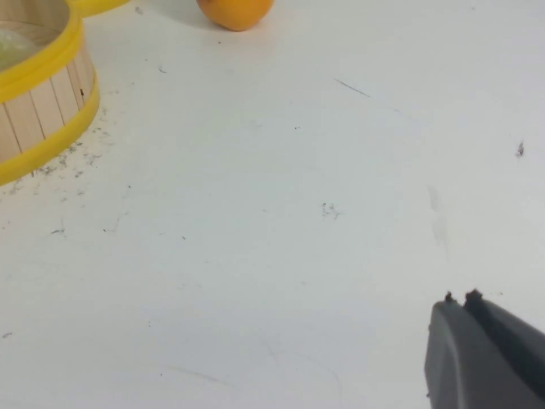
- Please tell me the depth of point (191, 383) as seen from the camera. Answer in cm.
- Its depth is about 23.3 centimeters.
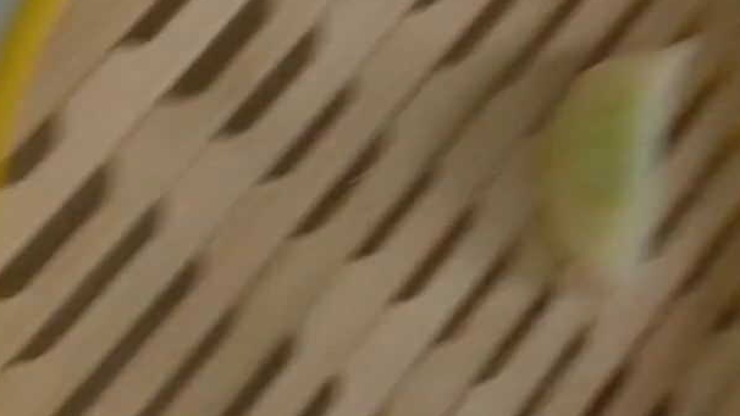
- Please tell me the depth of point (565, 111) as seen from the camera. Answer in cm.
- Its depth is about 26.0 centimeters.
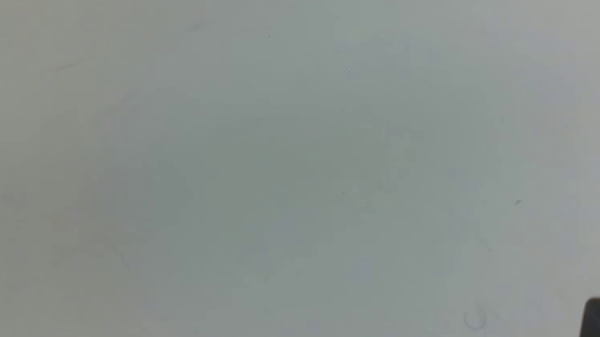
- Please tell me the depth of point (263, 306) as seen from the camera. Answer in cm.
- Its depth is about 33.3 centimeters.
